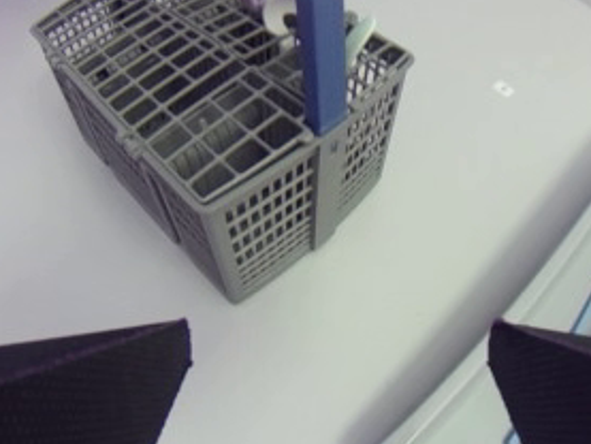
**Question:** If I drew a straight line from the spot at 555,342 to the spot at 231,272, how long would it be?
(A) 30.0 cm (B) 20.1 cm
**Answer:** B

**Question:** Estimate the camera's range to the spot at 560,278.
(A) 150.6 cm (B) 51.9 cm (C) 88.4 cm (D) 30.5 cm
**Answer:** D

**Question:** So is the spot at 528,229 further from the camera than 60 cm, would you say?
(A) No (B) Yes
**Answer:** A

